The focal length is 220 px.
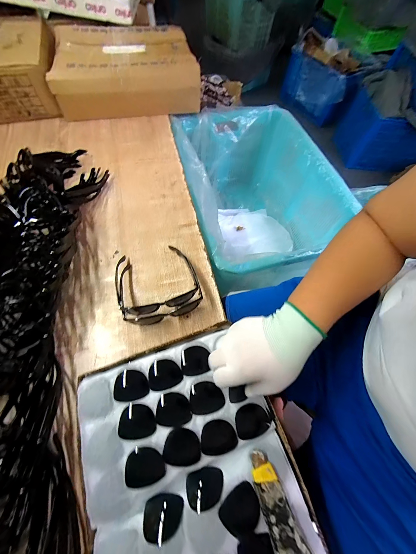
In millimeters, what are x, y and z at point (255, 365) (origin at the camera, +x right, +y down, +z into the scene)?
(60, 111, 272)

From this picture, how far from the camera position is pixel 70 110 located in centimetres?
69.3

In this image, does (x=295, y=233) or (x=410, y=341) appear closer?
(x=410, y=341)

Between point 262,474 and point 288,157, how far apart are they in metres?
0.958

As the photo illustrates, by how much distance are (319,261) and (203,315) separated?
23.9cm

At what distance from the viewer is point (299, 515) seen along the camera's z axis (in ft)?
0.914

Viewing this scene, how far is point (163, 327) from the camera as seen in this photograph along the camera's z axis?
0.432 meters

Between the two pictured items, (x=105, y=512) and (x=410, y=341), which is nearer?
(x=410, y=341)

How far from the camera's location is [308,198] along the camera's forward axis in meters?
0.832

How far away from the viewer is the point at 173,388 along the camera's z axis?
34.0 centimetres

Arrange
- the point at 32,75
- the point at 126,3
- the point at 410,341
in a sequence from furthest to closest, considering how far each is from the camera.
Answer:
the point at 126,3
the point at 32,75
the point at 410,341

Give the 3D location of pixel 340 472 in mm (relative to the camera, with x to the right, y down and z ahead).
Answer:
(213, 316, 351)

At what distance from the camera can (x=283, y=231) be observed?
95.5cm

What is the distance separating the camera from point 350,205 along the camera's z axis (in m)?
0.648

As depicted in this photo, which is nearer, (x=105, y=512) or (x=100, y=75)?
(x=105, y=512)

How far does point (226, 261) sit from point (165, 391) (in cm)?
31.3

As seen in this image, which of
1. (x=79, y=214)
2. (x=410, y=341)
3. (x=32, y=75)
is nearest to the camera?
(x=410, y=341)

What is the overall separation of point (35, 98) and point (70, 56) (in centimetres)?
18.4

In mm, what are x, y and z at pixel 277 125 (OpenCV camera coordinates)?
(282, -617, 887)

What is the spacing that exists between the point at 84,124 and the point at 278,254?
2.401 ft

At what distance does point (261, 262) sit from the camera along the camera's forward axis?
54.2cm

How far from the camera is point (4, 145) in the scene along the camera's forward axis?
26.54 inches

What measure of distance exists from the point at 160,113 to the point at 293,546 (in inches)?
41.72
